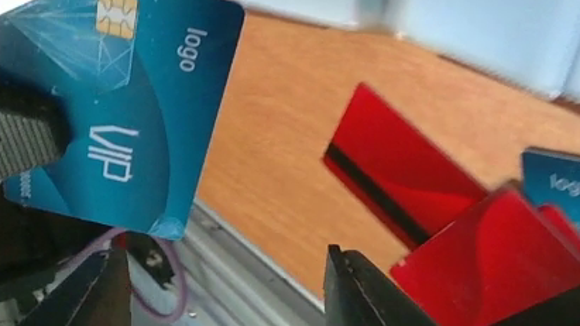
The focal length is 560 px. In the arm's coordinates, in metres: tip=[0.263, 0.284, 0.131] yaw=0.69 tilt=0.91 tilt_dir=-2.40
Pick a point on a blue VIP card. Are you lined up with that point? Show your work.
Blue VIP card: pixel (115, 93)
Going straight down, the gripper lands at: (537, 87)
Offset right in the picture ≈ -0.054 m
Offset up in the picture ≈ 0.011 m
Picture right, in the arm's axes = (cos(yaw), sin(yaw)) = (cos(0.69), sin(0.69)) = (0.771, 0.637)
Picture up, in the arm's axes = (-sin(yaw), cos(yaw)) = (-0.637, 0.771)
Move = offset right × picture right + offset up × picture up = -0.054 × (0.771, 0.637) + 0.011 × (-0.637, 0.771) = (-0.049, -0.026) m
Target = tip + move = (0.263, 0.284) + (-0.049, -0.026) = (0.214, 0.258) m
Distance to move = √((-0.049)² + (-0.026)²) = 0.055 m
Lined up (within 0.02 m)? 0.055 ≥ 0.02, so no
